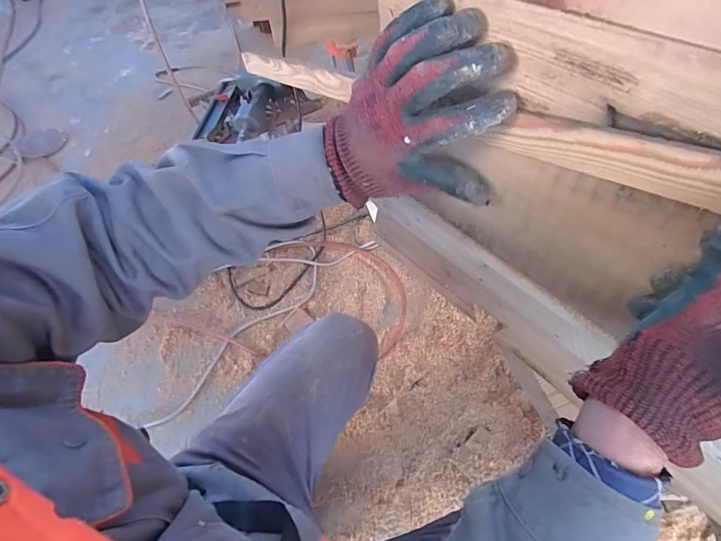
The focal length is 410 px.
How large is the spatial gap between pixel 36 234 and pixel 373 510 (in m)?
0.781

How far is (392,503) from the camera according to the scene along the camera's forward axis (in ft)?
2.774

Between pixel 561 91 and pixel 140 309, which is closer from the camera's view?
pixel 561 91

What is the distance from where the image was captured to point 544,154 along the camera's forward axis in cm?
27.6

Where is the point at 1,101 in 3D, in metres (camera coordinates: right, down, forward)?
(-1.449, -0.689, 1.815)

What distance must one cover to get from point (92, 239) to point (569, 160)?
37.6 centimetres

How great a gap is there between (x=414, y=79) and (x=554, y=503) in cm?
27.9

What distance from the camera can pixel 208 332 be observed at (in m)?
1.115

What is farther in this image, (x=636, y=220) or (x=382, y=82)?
(x=382, y=82)

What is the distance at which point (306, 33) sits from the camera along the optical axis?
90.2 centimetres

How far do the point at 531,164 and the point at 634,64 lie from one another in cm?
9.2

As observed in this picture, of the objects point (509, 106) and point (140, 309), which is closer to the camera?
point (509, 106)

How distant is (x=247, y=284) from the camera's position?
46.34 inches

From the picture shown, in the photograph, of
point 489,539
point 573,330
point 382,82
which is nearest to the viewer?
point 489,539

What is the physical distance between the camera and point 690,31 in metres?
0.184

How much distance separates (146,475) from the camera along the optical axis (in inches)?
14.16

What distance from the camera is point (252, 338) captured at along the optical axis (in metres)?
1.087

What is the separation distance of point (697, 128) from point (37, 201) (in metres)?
0.455

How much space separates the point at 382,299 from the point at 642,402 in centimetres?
91.2

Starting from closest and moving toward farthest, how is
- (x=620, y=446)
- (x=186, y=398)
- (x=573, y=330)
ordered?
(x=620, y=446)
(x=573, y=330)
(x=186, y=398)

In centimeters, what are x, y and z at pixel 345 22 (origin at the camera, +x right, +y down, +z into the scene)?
(-2.8, -52.6, 87.6)

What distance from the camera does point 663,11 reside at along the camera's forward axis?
189 mm

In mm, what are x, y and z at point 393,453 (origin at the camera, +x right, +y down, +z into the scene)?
(77, 403, 898)
